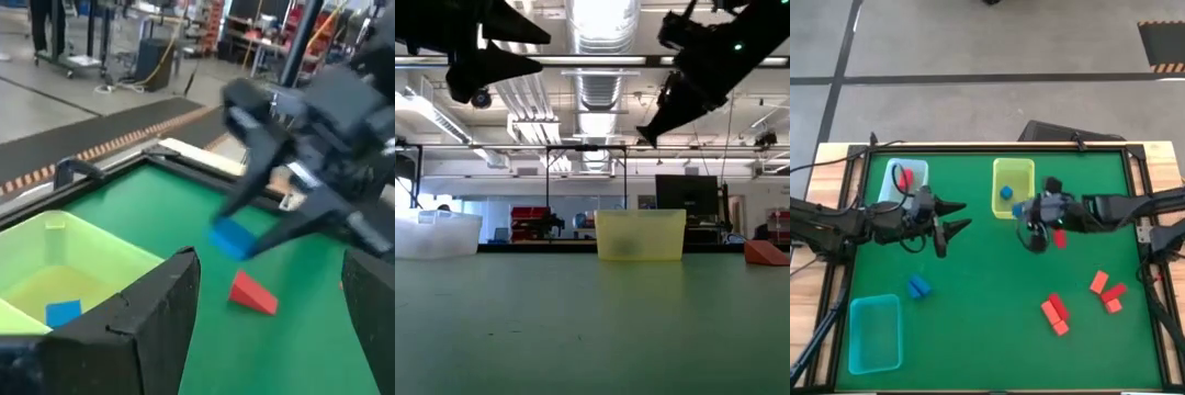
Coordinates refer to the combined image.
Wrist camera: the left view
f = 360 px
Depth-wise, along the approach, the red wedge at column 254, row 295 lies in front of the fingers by 0.27m.
